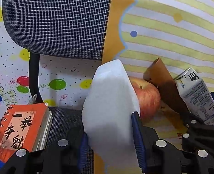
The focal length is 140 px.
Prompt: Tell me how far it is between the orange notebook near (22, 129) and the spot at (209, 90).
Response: Straight line: 381 millimetres.

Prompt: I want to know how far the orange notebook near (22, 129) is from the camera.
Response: Its depth is about 156 millimetres.

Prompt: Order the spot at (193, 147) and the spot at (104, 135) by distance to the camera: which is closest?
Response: Going with the spot at (104, 135).

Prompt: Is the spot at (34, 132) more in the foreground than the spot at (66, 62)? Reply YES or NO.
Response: YES

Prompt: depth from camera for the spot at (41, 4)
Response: Close to 162 millimetres.

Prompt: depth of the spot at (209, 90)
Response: Approximately 277 millimetres.

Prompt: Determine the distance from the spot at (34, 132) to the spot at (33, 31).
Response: It comes to 144 millimetres.

